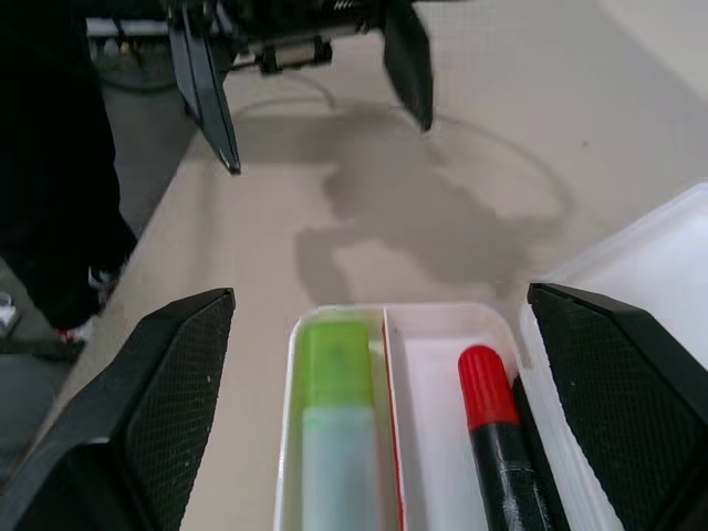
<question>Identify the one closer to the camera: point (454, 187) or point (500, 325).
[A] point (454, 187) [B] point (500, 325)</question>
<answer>[B] point (500, 325)</answer>
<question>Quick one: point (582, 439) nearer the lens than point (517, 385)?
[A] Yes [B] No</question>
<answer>[A] Yes</answer>
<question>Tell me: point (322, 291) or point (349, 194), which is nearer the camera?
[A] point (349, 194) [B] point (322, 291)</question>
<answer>[B] point (322, 291)</answer>
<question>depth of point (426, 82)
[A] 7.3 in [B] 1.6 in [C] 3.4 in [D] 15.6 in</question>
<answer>[A] 7.3 in</answer>
